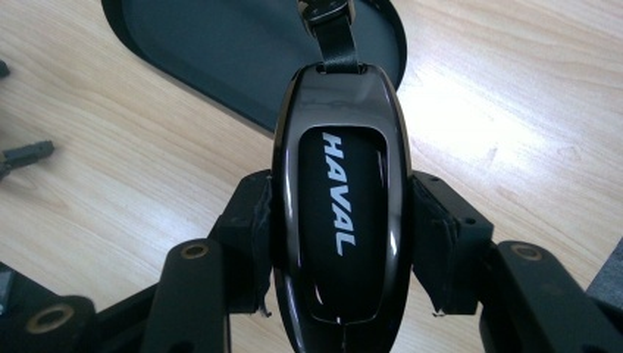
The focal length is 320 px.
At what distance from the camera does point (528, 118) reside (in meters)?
0.288

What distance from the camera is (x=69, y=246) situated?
358 millimetres

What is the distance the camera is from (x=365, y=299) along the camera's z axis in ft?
0.296

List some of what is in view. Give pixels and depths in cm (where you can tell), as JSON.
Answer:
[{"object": "key fob", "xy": [338, 214], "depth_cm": 9.1}, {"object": "strap", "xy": [334, 33]}]

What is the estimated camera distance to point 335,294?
9.1 centimetres

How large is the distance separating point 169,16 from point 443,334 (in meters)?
0.420

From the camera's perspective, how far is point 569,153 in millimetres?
286

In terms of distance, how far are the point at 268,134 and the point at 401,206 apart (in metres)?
0.243

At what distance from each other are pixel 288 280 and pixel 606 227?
0.340m

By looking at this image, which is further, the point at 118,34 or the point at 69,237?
the point at 69,237

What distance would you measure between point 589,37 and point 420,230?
31.4 centimetres

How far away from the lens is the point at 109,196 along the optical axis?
13.62 inches

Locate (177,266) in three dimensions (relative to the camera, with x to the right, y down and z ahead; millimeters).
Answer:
(-26, 18, 62)

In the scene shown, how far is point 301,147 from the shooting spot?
92 mm

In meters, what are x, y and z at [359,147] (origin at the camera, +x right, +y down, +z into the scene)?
(0.014, -0.008, 0.093)

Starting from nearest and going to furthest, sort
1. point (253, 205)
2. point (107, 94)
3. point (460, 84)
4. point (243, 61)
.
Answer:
1. point (253, 205)
2. point (460, 84)
3. point (243, 61)
4. point (107, 94)

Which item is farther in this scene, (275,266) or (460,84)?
(460,84)

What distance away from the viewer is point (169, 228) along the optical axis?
34.1cm
